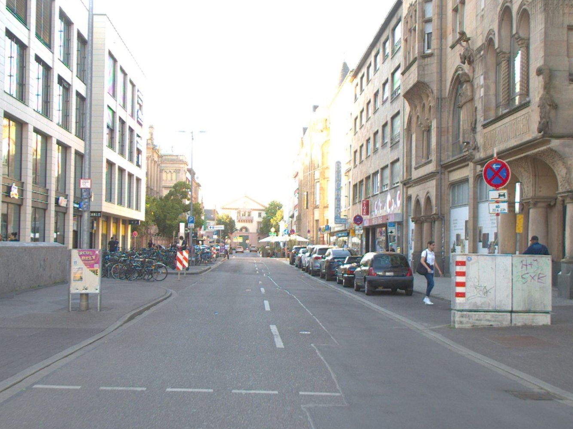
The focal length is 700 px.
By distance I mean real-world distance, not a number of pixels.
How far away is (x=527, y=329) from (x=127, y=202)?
5589cm

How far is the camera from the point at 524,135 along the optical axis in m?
21.7

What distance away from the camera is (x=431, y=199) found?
1392 inches

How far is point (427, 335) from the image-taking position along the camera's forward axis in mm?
13891

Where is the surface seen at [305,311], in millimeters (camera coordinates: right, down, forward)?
(475, 2411, 18195)

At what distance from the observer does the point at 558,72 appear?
2025 centimetres

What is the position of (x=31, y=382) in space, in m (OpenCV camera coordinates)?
(-2.90, 1.82, 7.73)

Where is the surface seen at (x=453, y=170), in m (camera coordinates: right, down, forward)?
(7.87, -1.99, 33.48)

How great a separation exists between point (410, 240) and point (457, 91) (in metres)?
11.5

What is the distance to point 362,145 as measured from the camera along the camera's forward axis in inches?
2376

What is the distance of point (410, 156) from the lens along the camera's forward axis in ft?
142

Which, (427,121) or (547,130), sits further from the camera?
(427,121)

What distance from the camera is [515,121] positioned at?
22.0 m

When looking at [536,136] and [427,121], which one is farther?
[427,121]

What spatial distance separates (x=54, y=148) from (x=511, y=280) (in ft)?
124

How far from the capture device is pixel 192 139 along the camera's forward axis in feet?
151

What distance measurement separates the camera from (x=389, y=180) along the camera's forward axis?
48.1m

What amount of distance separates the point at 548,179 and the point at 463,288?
32.8 feet

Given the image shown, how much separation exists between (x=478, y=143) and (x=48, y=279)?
15.9 metres

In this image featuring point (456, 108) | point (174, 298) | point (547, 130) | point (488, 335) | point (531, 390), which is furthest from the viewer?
point (456, 108)

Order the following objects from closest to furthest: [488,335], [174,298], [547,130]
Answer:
[488,335], [547,130], [174,298]

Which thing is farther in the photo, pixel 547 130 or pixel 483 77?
pixel 483 77

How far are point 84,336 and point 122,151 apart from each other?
5585 centimetres
